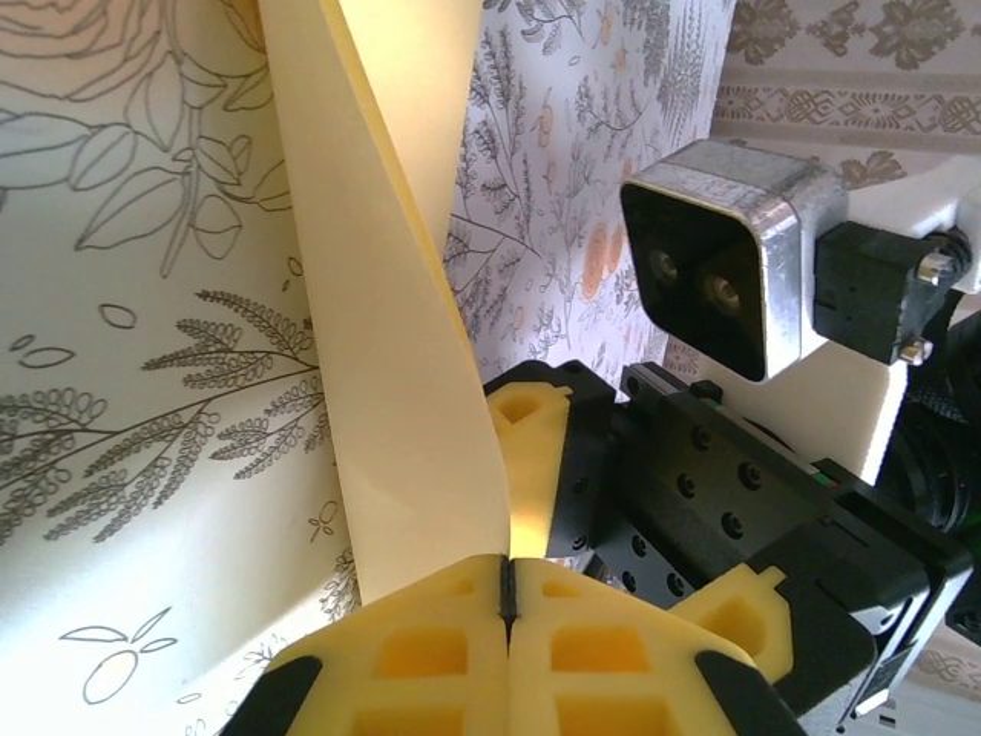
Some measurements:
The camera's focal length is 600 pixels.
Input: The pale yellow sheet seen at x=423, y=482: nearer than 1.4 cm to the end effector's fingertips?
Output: No
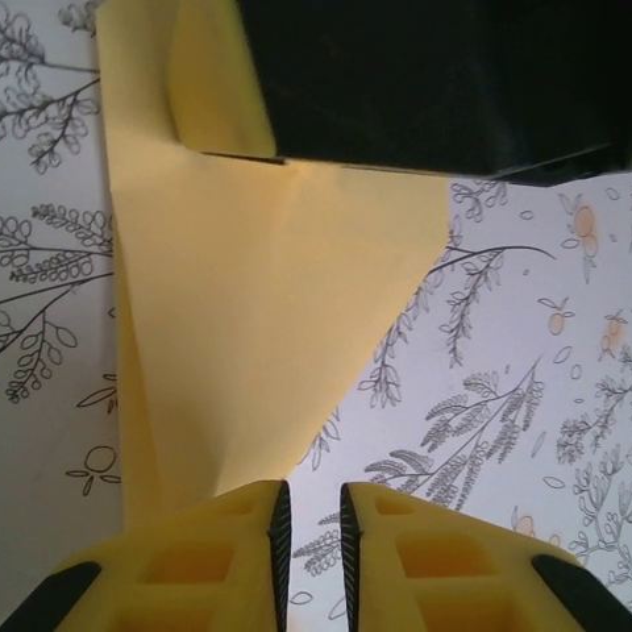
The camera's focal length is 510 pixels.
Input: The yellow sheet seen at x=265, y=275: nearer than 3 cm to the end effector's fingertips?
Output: No
